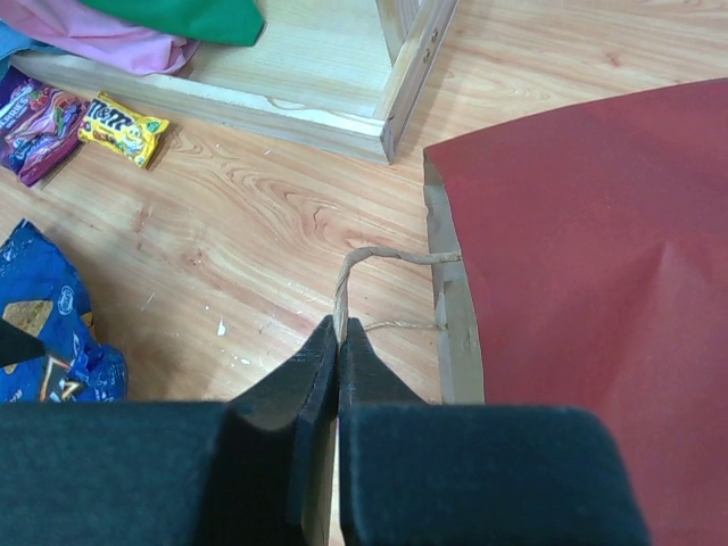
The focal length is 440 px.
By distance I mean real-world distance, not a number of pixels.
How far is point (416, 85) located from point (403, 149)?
0.203 ft

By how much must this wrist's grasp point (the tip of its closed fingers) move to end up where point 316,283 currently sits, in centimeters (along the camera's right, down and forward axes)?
(-3.5, -0.7, 26.9)

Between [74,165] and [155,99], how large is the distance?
5.42 inches

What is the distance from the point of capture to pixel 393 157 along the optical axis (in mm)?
429

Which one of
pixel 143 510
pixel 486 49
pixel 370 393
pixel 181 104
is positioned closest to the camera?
pixel 143 510

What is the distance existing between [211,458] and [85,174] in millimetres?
606

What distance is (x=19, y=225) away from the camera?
486 mm

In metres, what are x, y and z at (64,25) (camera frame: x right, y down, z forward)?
(-0.288, -0.238, 0.426)

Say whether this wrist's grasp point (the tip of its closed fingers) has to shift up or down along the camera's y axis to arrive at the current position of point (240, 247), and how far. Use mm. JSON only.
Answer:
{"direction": "up", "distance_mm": 43}

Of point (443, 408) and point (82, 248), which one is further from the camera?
point (82, 248)

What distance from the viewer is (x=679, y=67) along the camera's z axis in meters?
0.388

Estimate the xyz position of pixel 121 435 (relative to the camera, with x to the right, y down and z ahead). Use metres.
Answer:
(-0.017, 0.012, 0.032)

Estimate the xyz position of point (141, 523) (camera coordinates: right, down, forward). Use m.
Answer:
(-0.014, 0.016, 0.028)

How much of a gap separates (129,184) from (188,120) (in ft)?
0.333

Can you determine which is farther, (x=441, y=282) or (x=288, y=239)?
(x=288, y=239)

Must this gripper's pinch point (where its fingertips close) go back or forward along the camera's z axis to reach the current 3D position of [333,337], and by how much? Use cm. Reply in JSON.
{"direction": "back", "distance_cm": 2.8}

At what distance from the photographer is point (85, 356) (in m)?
0.389

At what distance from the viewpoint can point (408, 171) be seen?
0.426 metres

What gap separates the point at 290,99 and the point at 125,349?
1.033ft

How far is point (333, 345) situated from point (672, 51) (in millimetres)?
455

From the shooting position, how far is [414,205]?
0.415 meters

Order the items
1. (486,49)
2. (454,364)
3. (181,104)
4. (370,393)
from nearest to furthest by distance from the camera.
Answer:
(370,393)
(454,364)
(486,49)
(181,104)

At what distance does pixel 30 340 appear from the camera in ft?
1.167

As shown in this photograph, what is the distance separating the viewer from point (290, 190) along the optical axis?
45.3cm

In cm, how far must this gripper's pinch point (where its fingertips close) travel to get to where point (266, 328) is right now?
28.3

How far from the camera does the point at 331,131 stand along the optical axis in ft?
1.350
